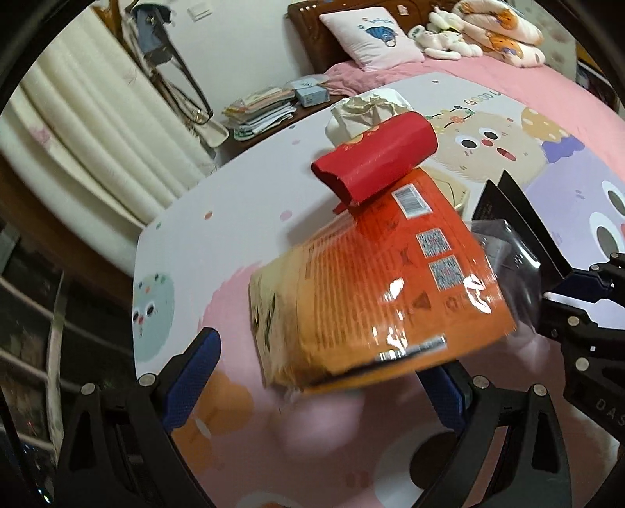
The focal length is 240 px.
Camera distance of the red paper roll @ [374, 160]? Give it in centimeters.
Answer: 13.0 centimeters
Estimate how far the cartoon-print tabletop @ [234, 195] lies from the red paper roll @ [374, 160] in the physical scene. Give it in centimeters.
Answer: 19.6 centimeters
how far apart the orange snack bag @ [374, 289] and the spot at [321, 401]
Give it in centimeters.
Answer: 8.4 centimeters
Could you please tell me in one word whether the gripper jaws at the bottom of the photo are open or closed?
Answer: Open
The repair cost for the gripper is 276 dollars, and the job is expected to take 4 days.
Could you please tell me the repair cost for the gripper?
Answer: The repair cost for the gripper is 276 dollars.
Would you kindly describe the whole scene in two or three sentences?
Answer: A gripper is positioned over a table with a colourful cartoon print, where an orange package and a red rolled item sit near the middle. Behind the table is a bed with pink bedding, a white pillow and a white plush toy. A pale curtain hangs on the left, and a stack of books or papers sits beside the bed.
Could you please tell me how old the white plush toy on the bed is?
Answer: Sorry, the photo can't show that.
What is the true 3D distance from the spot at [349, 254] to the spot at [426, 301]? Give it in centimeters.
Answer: 4.5 centimeters
